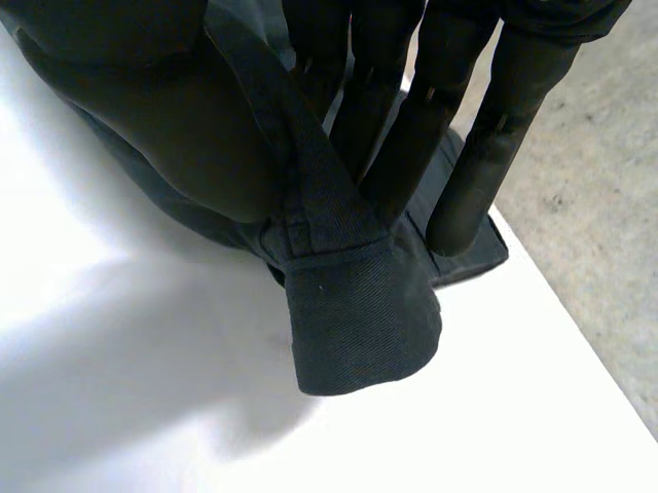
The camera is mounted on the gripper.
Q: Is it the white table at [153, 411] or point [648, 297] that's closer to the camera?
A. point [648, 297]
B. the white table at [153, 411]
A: B
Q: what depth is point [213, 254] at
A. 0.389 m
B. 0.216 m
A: B
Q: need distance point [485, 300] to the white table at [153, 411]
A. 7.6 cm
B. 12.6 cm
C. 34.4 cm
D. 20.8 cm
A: C
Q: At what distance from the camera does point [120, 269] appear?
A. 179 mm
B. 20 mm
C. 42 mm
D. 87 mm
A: A
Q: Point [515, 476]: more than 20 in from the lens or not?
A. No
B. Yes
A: A
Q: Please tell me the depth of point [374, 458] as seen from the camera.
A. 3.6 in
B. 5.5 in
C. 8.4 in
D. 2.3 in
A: C
